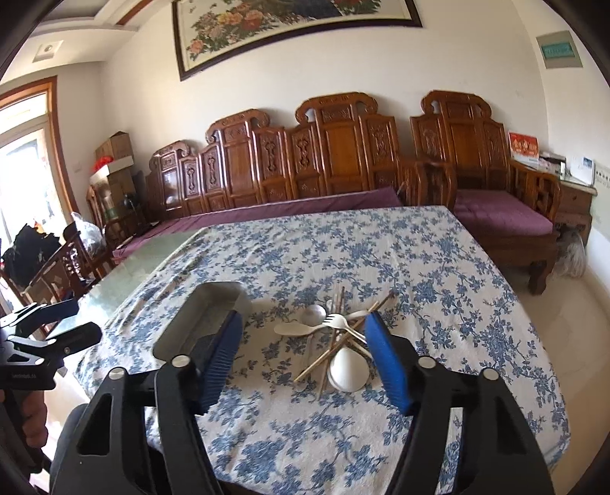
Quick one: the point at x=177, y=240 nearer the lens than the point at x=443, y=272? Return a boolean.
False

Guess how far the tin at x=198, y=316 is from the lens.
Its depth is about 445 mm.

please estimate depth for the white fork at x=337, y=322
It's about 345 mm away.

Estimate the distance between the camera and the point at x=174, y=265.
Somewhere near 700 mm.

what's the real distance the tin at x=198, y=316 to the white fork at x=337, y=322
roughly 290 mm

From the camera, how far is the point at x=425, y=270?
The camera is 450 mm from the point at x=425, y=270.

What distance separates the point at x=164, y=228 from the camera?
Estimated at 1565 mm.

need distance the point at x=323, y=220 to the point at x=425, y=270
Straight line: 411 mm.

